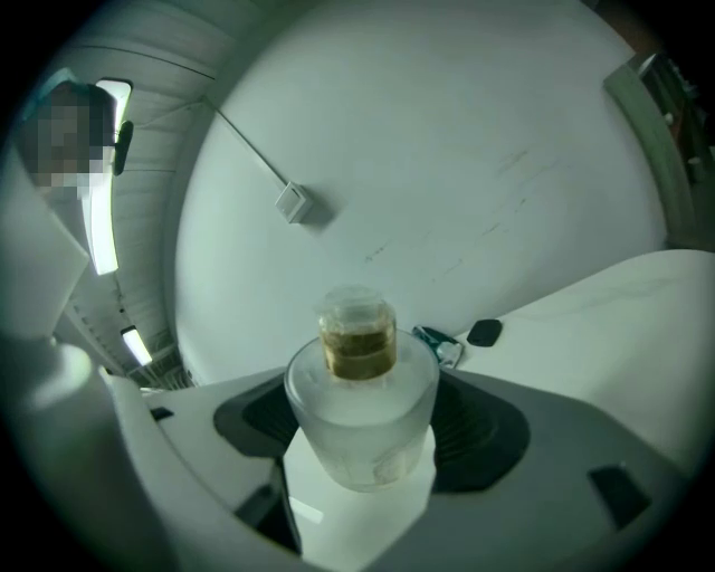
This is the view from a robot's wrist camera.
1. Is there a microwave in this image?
No
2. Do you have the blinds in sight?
No
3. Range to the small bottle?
~2.2 inches
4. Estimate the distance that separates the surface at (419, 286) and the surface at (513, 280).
~9.4 inches
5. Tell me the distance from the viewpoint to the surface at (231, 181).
~21.1 inches
